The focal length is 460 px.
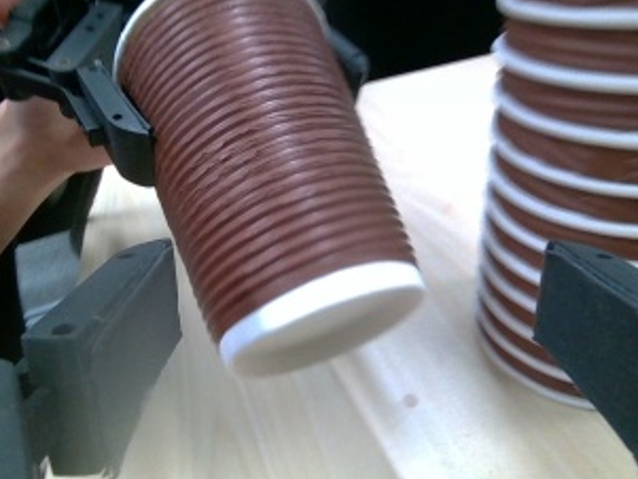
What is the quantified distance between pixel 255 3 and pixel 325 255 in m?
0.082

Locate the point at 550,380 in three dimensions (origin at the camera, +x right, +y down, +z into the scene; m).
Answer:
(0.091, 0.055, 0.182)

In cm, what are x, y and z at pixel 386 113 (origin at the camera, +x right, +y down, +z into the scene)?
(7.0, -13.0, 47.3)

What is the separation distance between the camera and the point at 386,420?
189mm

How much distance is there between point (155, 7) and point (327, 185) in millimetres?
80

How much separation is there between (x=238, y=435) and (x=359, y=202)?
4.80 inches

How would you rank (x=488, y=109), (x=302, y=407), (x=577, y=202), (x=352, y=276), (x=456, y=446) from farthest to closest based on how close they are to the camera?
1. (x=488, y=109)
2. (x=302, y=407)
3. (x=456, y=446)
4. (x=577, y=202)
5. (x=352, y=276)

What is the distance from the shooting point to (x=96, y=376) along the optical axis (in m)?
0.065

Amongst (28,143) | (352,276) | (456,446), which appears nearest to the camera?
(352,276)

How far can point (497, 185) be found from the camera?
0.549ft

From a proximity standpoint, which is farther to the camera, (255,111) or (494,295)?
(494,295)

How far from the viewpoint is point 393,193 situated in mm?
339

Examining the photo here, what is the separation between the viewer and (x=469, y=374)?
20.2 centimetres

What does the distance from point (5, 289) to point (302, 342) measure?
1.206ft

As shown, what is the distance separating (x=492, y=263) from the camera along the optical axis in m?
0.187

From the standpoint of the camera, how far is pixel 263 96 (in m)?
0.129

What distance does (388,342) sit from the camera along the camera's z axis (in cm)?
22.3

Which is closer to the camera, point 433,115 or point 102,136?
point 102,136

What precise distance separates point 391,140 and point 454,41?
0.447 m

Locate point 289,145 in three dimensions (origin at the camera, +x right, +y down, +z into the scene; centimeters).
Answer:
(-0.8, -2.6, 12.5)

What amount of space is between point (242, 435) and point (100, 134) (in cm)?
13.0

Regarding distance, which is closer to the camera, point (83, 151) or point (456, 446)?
point (456, 446)

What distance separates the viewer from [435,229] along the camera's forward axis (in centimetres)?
29.4
